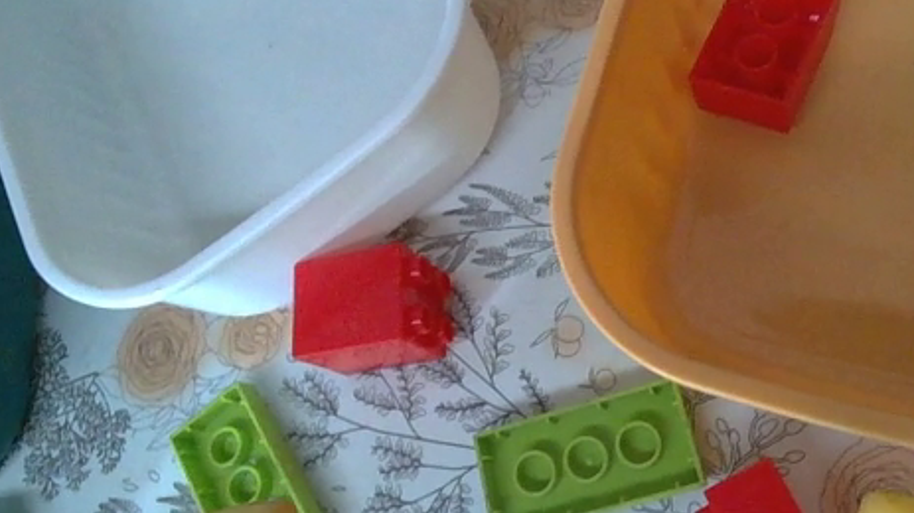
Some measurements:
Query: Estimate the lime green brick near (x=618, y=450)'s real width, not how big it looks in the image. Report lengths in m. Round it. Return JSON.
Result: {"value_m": 0.03}
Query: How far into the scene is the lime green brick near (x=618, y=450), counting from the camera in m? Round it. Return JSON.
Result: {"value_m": 0.22}
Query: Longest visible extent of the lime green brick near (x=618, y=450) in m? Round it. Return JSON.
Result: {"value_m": 0.06}
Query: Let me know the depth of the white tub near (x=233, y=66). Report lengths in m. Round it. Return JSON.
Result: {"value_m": 0.32}
